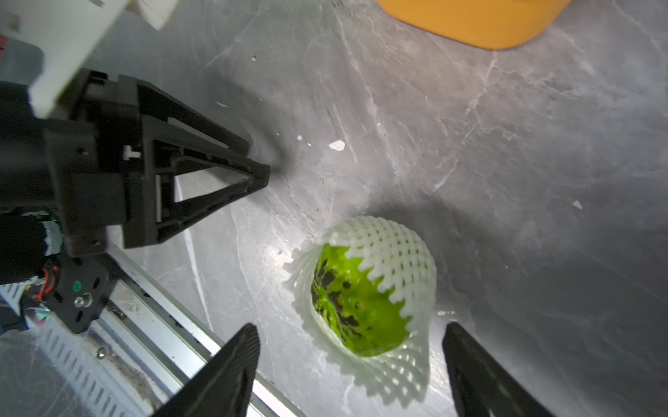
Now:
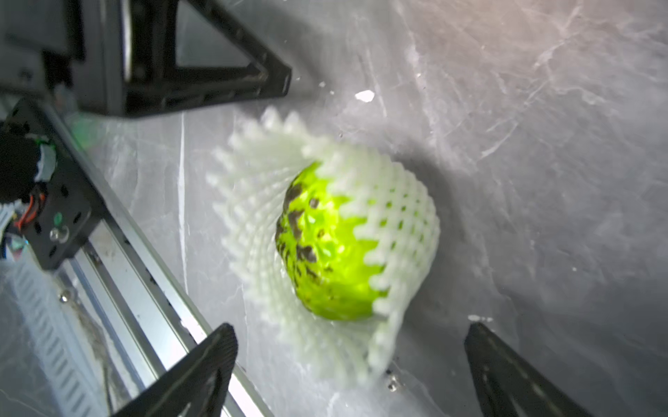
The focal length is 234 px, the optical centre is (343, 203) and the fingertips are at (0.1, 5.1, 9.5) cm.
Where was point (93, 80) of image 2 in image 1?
[136, 227]
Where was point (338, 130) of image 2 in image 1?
[319, 177]
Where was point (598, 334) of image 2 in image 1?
[525, 311]
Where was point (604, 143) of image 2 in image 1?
[520, 170]
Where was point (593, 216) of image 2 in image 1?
[516, 226]
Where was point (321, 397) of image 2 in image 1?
[338, 391]
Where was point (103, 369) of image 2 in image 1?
[152, 406]
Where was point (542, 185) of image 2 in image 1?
[480, 207]
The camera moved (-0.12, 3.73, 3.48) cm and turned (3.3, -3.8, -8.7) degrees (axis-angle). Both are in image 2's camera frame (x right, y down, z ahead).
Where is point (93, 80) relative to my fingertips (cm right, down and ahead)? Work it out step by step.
Same point in image 1: (136, 227)
Lens distortion: small, but non-square pixels can throw off triangulation
Depth by eye ~ 8.6 cm
Right of the camera ~ -9.3 cm
Down from the camera ~ -4.2 cm
From the fingertips = (right, down, depth) - fingertips = (-9.3, -4.2, 8.6) - (0.1, 5.1, 9.5) = (-9.4, -9.3, -0.9) cm
Would the fingertips close on that exact spot? no
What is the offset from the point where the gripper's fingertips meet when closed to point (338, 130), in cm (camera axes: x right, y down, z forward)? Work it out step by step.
Same point in image 1: (319, 177)
Lens distortion: small
Corrected for the turn = (319, 177) rotated by (-3.3, 3.8, 8.7) degrees = (338, 188)
Shift in y = 188 - 130 = 58 px
Pixels from centre = 188 - 203 = -15 px
Depth = (focal length * move down - pixels from centre * move ahead) / shift = (234 * 3.73 - (-15) * 3.48) / 58 = (872.82 - (-52.2)) / 58 = 925.02 / 58 = 15.9 cm
Right of the camera ~ -0.4 cm
Down from the camera ~ -4.6 cm
From the fingertips = (right, down, depth) - fingertips = (-0.4, -4.6, 15.9) - (0.1, 5.1, 9.5) = (-0.5, -9.7, 6.4) cm
Would the fingertips close on that exact spot? no
